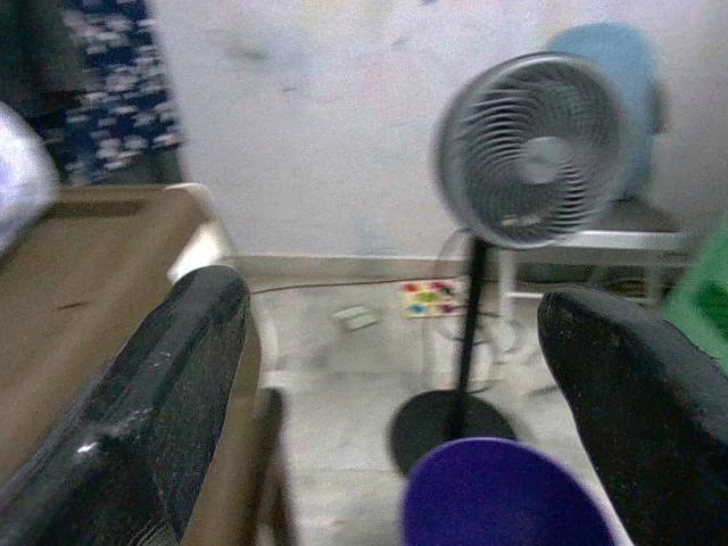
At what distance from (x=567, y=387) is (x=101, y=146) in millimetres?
1043

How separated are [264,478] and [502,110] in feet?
1.699

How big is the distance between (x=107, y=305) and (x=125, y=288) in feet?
0.072

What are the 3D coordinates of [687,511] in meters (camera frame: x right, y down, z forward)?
(0.042, 0.031, 0.060)

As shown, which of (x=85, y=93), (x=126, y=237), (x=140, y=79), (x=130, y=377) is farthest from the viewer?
(x=140, y=79)

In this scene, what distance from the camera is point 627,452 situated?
7.2cm

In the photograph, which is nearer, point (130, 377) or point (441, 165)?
point (130, 377)

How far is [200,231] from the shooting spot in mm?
419

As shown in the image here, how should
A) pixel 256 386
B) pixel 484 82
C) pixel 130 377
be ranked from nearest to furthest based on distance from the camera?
pixel 130 377 < pixel 256 386 < pixel 484 82

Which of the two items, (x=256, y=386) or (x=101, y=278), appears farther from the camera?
(x=256, y=386)

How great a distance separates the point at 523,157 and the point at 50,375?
0.555 meters

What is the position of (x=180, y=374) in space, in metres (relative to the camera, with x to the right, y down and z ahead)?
(-0.026, 0.014, 0.064)

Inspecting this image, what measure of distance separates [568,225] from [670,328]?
0.620 meters

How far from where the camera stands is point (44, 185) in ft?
1.331

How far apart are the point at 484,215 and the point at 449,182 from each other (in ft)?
0.237

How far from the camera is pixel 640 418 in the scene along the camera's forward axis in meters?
0.068

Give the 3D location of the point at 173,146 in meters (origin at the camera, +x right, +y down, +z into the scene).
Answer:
(-0.478, -0.316, 1.142)

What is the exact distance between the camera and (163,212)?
0.380m

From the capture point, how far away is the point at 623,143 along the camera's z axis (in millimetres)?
614

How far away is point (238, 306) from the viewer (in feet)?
0.302

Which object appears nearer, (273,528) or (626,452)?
(626,452)

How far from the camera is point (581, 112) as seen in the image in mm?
598

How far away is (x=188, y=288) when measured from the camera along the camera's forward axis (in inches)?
3.33
